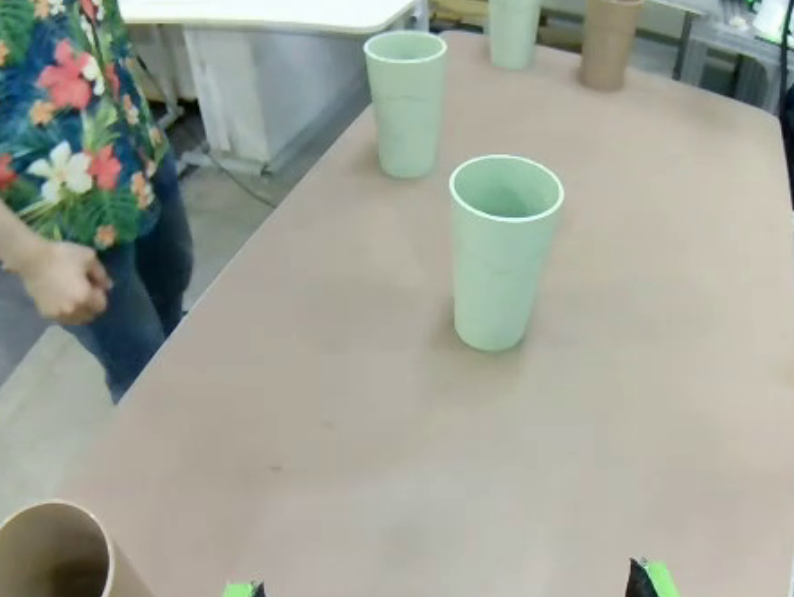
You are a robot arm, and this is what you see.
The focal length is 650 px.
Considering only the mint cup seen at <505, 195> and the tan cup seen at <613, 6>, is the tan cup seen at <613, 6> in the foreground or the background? the background
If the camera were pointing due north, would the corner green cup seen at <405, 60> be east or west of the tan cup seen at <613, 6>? west
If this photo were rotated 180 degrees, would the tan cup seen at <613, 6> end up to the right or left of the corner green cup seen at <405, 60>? left
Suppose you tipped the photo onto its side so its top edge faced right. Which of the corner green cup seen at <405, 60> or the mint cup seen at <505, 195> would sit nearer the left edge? the mint cup
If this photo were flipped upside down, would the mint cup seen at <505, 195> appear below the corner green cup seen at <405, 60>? no
